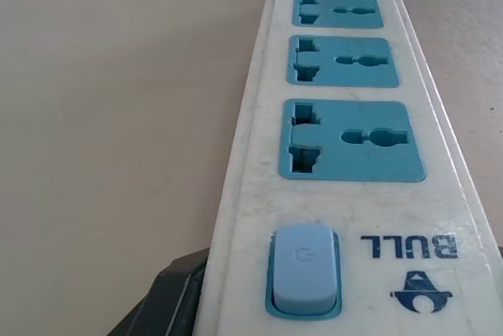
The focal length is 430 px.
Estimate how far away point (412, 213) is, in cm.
8.6
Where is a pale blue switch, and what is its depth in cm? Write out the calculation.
Position in the image: (306, 289)
Edges: (271, 269), (337, 269)
Size in pixels = 337 − 271 = 66 px
True size ≈ 1.1 cm
Distance = focal length × true size ÷ size in pixels = 430 × 1.1 ÷ 66 = 7.2 cm
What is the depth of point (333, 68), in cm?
13.0
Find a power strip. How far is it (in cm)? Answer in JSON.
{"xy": [360, 316], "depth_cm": 6.9}
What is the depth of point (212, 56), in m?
0.201
